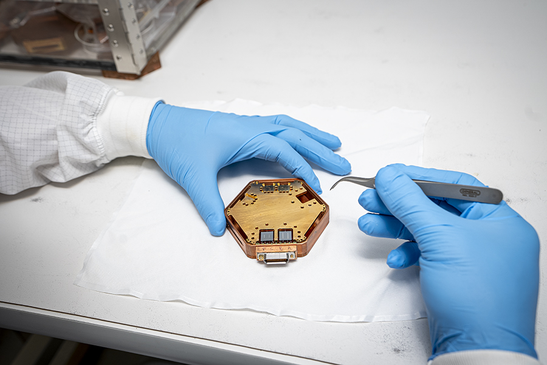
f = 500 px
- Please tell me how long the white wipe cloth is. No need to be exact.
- Roughly 30 centimetres
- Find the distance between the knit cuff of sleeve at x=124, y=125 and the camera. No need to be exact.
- Roughly 48 centimetres
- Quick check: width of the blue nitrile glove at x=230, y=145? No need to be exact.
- Roughly 11 centimetres
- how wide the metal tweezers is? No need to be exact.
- Roughly 1 centimetre
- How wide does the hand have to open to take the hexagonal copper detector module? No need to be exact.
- Roughly 8 centimetres
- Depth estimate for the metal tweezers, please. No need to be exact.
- Roughly 36 centimetres
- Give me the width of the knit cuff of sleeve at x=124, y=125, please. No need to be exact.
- Roughly 6 centimetres
